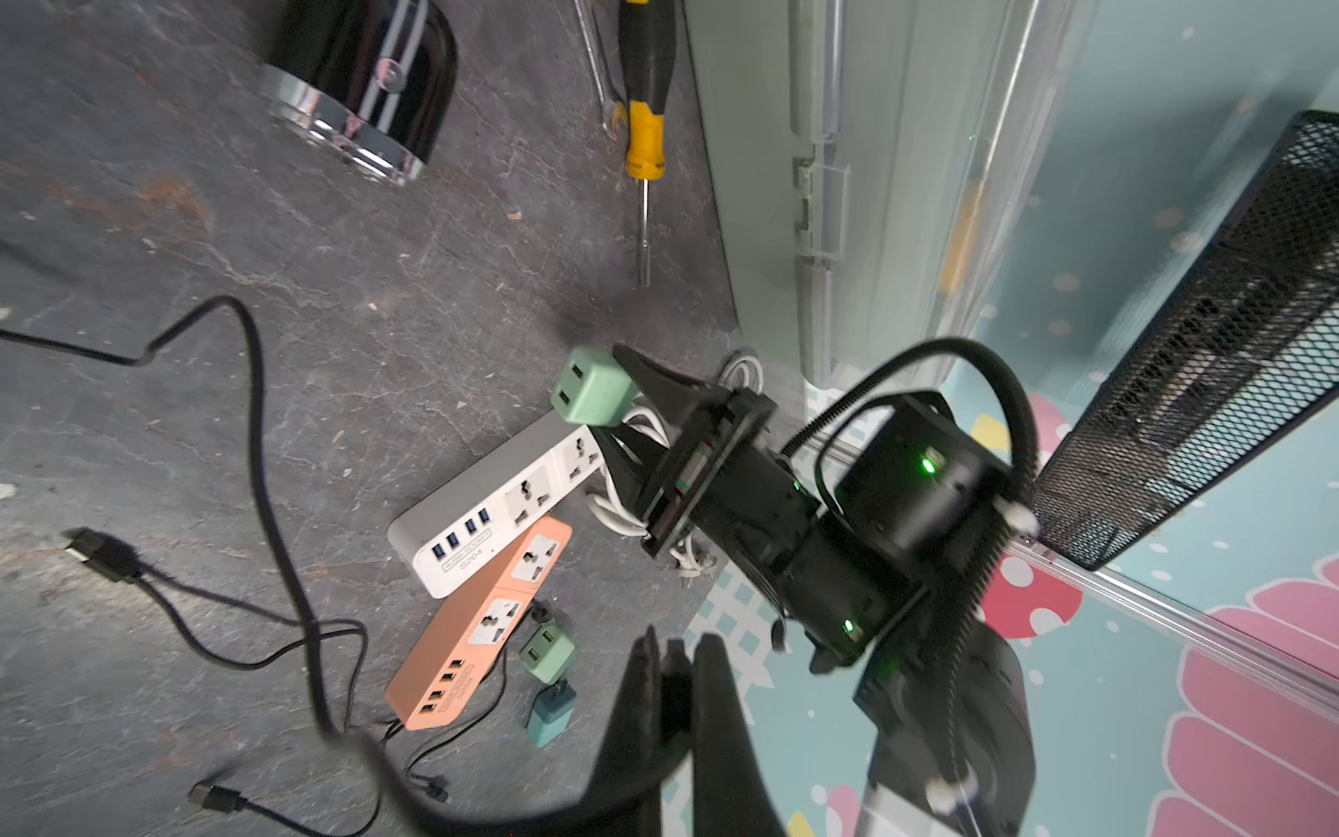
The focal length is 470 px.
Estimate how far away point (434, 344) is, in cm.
26.3
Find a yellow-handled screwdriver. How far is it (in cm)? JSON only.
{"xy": [648, 50], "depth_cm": 26.9}
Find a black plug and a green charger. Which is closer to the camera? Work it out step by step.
Black plug: pixel (216, 797), depth ≈ 25.1 cm
Green charger: pixel (593, 396), depth ≈ 28.7 cm
Compare the depths: 25.1 < 28.7
Closer to the camera: black plug
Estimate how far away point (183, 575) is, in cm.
21.0
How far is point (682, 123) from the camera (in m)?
0.350
